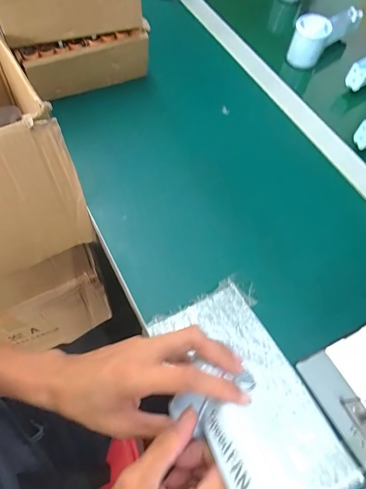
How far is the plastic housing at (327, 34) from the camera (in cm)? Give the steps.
Edge pixels: (288, 64), (353, 6)
Physical size ≈ 14.8 cm
Apparent size = √((353 - 288)² + (64 - 6)²) = 87 px
Focal length ≈ 350 px
Depth = focal length × physical size / apparent size = 350 × 14.8 / 87 = 59.5 cm
